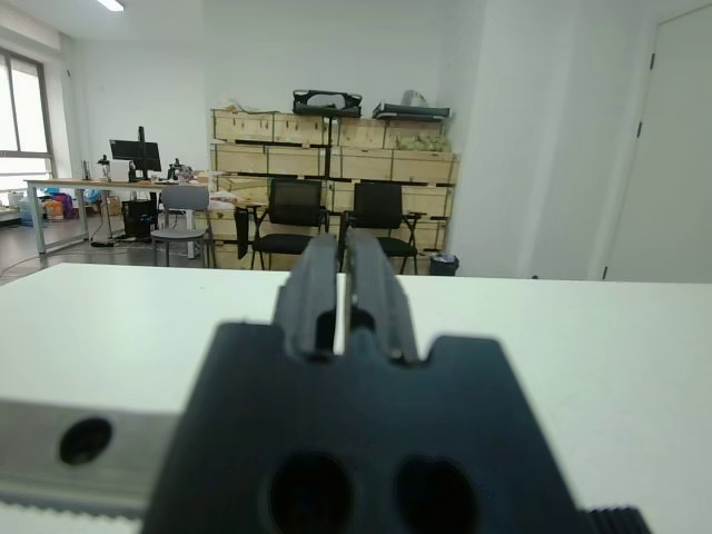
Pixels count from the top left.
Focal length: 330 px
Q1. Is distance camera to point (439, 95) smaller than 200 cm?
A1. No.

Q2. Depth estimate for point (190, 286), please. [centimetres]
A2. 60.4 cm.

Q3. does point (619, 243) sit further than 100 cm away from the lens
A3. Yes.

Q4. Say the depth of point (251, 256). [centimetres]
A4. 265.1 cm.

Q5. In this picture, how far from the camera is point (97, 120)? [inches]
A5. 153.7 in.

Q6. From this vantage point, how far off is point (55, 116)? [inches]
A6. 158.9 in.

